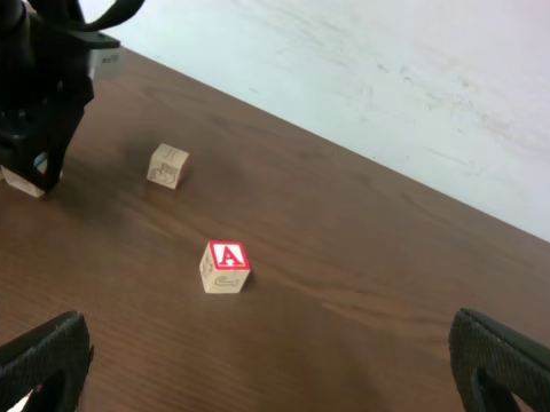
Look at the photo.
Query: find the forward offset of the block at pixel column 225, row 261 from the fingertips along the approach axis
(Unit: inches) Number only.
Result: 6.8
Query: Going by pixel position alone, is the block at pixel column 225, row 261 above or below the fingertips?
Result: above
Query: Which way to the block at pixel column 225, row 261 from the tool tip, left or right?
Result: left
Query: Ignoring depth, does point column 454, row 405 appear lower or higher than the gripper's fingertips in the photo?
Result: lower
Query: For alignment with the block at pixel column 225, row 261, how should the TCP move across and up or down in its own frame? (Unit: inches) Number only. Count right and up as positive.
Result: (-1.2, -3.5)
